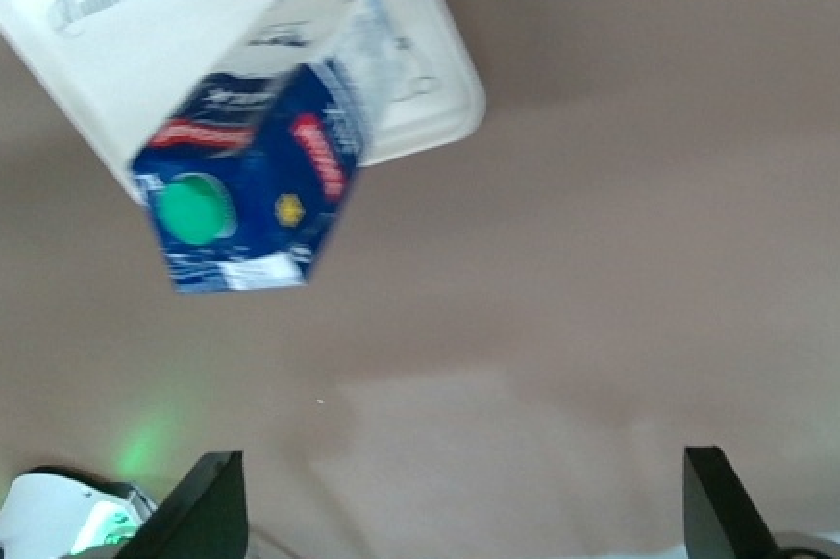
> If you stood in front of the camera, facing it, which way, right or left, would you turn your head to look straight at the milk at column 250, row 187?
Right.
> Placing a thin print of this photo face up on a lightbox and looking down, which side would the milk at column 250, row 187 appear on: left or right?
Left.
